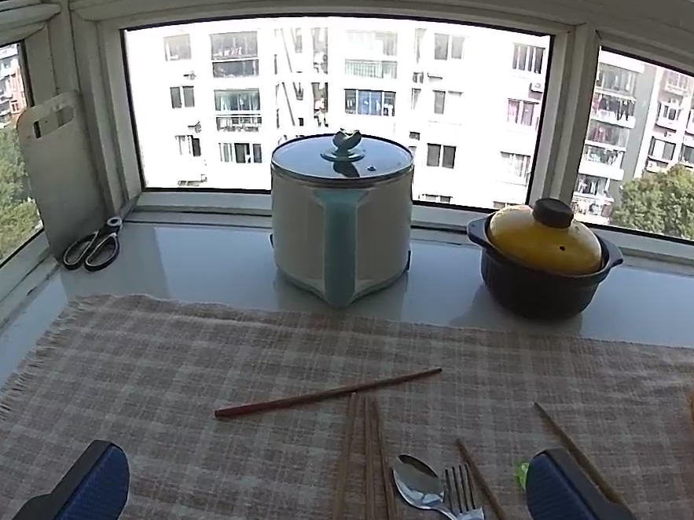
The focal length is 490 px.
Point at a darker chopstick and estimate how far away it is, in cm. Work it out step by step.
Pixel: (392, 380)
Endpoints: (214, 415), (440, 372)
Span in the image = sqrt((440 - 214)**2 + (415 - 372)**2) = 230 px
Real span ~ 22.9 cm
Depth = focal length * real span / span in the image = 490 * 22.9 / 230 = 48.8 cm
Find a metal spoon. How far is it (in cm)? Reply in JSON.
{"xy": [419, 483], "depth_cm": 38.0}
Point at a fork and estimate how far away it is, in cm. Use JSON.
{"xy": [458, 483], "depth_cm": 37.9}
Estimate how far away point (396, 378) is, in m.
0.477
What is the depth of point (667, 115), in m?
0.573
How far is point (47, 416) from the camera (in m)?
0.425
